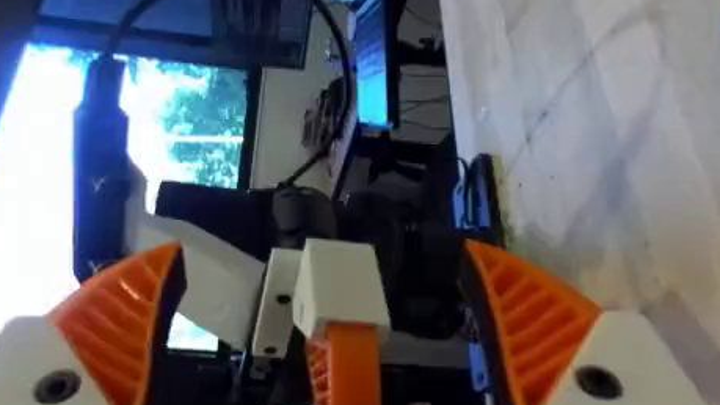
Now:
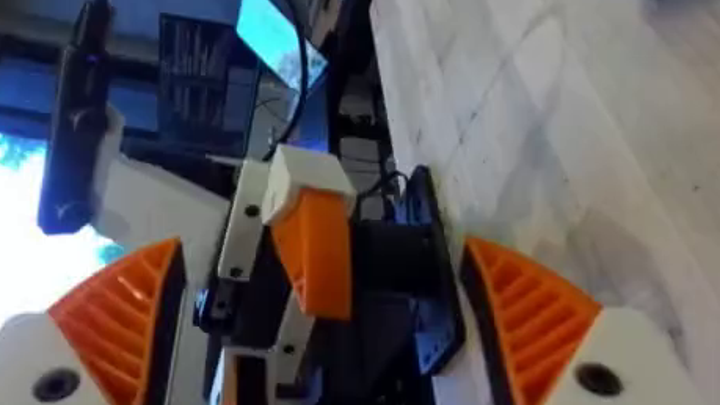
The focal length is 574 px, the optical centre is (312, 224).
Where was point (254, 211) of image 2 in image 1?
[286, 300]
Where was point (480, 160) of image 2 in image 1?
[549, 174]
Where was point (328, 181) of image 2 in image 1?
[358, 302]
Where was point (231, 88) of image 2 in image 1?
out of view
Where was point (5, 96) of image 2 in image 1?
[65, 7]
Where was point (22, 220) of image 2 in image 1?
hidden
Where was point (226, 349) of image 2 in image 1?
out of view
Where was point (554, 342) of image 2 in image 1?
on the gripper
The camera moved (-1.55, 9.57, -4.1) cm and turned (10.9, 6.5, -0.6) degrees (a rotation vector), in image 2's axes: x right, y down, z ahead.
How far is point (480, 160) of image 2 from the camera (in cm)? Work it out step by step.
In image 1: (549, 174)
Lens distortion: small
With the camera's turn undone = (549, 174) rotated by (-10.9, -6.5, 0.6) degrees = (476, 286)
Shift in y = 286 − 160 = 126 px
Pixels from centre = 286 − 224 = 62 px
Depth = (focal length × move down − pixels from centre × move ahead) / shift = (574 × 9.57 − 62 × (-4.1)) / 126 = (5493.18 − (-254.2)) / 126 = 5747.38 / 126 = 45.6 cm
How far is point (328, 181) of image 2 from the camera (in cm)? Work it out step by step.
In image 1: (358, 302)
Lens distortion: small
With the camera's turn undone = (358, 302) rotated by (-10.9, -6.5, 0.6) degrees = (292, 418)
Shift in y = 418 − 181 = 237 px
Pixels from centre = 418 − 224 = 194 px
Depth = (focal length × move down − pixels from centre × move ahead) / shift = (574 × 9.57 − 194 × (-4.1)) / 237 = (5493.18 − (-795.4)) / 237 = 6288.58 / 237 = 26.5 cm
